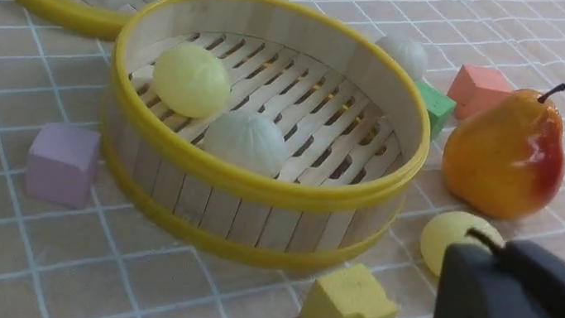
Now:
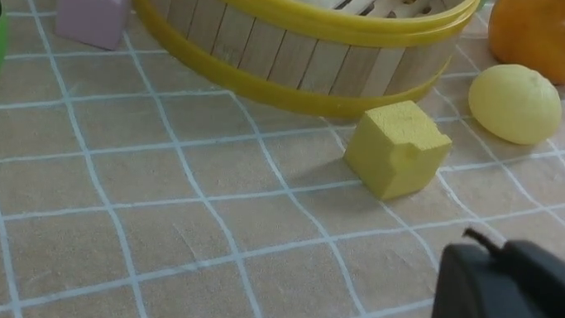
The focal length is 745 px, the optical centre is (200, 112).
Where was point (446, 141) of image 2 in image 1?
[393, 307]
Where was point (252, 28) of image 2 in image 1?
[211, 195]
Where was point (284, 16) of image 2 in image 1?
[239, 188]
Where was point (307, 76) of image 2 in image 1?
[263, 237]
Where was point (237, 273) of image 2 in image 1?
out of view
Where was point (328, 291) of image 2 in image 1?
out of view
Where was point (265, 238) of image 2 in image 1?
out of view
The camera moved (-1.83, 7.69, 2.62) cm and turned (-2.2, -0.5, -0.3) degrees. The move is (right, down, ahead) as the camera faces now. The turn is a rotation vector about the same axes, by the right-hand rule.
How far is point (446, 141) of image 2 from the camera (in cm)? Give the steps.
Match in image 1: (393, 307)
Lens distortion: small
With the camera's turn undone = (393, 307) rotated by (2.2, 0.5, 0.3) degrees = (397, 278)
Parallax in y = 278 − 141 = 137 px
Pixels from centre = 278 − 112 = 166 px
Depth = (focal length × move down − pixels from centre × move ahead) / parallax = (745 × 7.69 − 166 × 2.62) / 137 = (5729.05 − 434.92) / 137 = 5294.13 / 137 = 38.6 cm
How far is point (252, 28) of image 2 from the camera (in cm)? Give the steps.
Match in image 1: (211, 195)
Lens distortion: small
With the camera's turn undone = (211, 195) rotated by (2.2, 0.5, 0.3) degrees = (217, 166)
Parallax in y = 166 − 28 = 138 px
Pixels from centre = 166 − 112 = 54 px
Depth = (focal length × move down − pixels from centre × move ahead) / parallax = (745 × 7.69 − 54 × 2.62) / 138 = (5729.05 − 141.48) / 138 = 5587.57 / 138 = 40.5 cm
